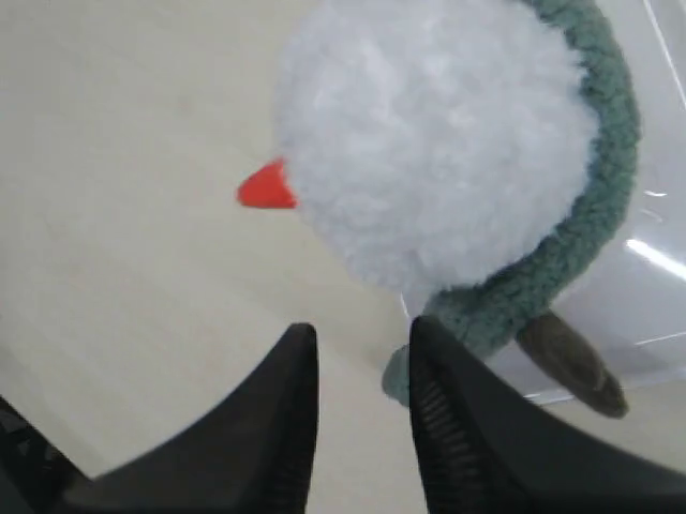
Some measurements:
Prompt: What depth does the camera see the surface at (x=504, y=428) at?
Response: 7.1 cm

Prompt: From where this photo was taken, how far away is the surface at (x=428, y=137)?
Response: 13.4 cm

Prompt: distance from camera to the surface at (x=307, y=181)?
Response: 14.7 cm

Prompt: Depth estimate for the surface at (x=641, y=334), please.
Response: 27.6 cm

